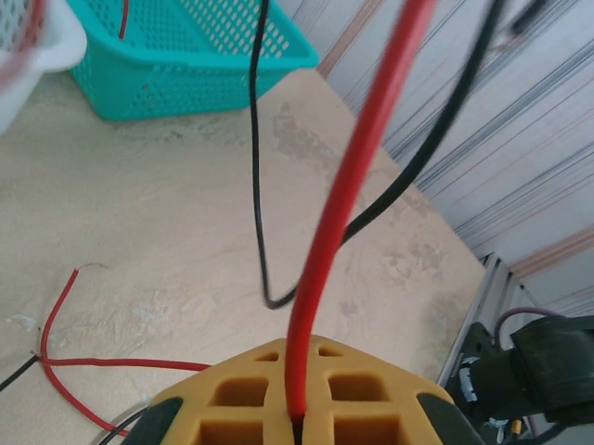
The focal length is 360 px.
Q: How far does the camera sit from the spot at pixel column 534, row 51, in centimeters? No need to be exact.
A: approx. 53 cm
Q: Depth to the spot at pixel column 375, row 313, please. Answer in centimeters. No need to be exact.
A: approx. 39 cm
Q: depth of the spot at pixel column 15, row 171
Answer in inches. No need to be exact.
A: approx. 10 in
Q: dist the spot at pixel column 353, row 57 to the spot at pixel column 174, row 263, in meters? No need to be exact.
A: approx. 0.56 m
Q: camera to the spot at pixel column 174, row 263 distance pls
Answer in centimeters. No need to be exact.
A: approx. 30 cm
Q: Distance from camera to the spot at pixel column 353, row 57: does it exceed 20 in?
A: yes
